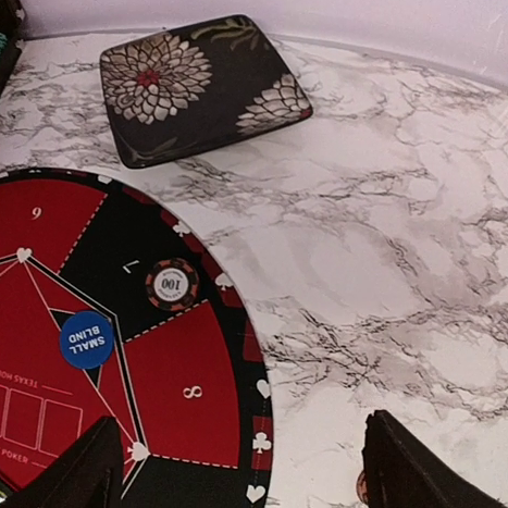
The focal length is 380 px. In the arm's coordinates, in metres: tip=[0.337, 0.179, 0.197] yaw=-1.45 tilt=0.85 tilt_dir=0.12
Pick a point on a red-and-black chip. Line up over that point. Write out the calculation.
Red-and-black chip: pixel (173, 279)
Spot straight below the gripper: (242, 411)
Offset right in the picture ≈ -0.051 m
Offset up in the picture ≈ 0.099 m
Picture right, in the arm's axes = (cos(yaw), sin(yaw)) = (cos(-1.45), sin(-1.45)) = (0.121, -0.993)
Picture up, in the arm's axes = (-sin(yaw), cos(yaw)) = (0.993, 0.121)
Move = offset right × picture right + offset up × picture up = -0.051 × (0.121, -0.993) + 0.099 × (0.993, 0.121) = (0.092, 0.063) m
Goal = tip + move = (0.337, 0.179) + (0.092, 0.063) = (0.429, 0.242) m
Distance to move = √(0.092² + 0.063²) = 0.112 m
Lined up before the move (within 0.02 m)? 0.112 ≥ 0.02, so no
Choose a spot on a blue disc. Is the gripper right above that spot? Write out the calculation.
Blue disc: pixel (88, 331)
Spot straight below the gripper: (242, 411)
Offset right in the picture ≈ -0.124 m
Offset up in the picture ≈ 0.059 m
Picture right, in the arm's axes = (cos(yaw), sin(yaw)) = (cos(-1.45), sin(-1.45)) = (0.121, -0.993)
Picture up, in the arm's axes = (-sin(yaw), cos(yaw)) = (0.993, 0.121)
Move = offset right × picture right + offset up × picture up = -0.124 × (0.121, -0.993) + 0.059 × (0.993, 0.121) = (0.044, 0.130) m
Goal = tip + move = (0.337, 0.179) + (0.044, 0.130) = (0.381, 0.309) m
Distance to move = √(0.044² + 0.130²) = 0.137 m
Lined up (within 0.02 m)? 0.137 ≥ 0.02, so no
